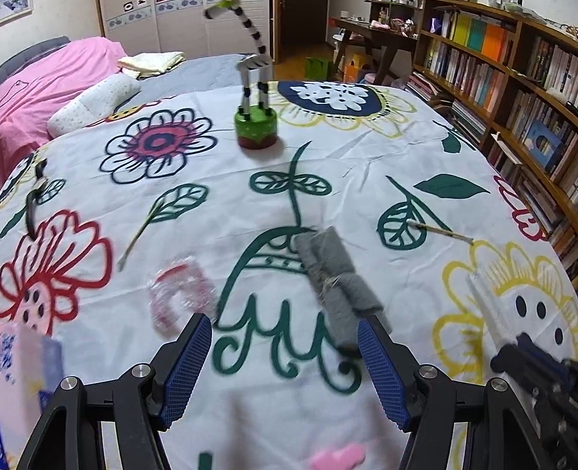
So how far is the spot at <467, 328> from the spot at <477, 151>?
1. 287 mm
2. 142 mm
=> 1.
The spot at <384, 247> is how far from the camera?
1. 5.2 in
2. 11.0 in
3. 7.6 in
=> 3.
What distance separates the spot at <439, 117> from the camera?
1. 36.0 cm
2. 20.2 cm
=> 1.
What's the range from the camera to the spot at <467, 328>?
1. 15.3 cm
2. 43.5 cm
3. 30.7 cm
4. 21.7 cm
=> 1.
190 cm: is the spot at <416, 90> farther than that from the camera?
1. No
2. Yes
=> 1.
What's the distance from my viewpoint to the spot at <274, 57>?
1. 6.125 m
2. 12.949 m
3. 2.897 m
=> 3.
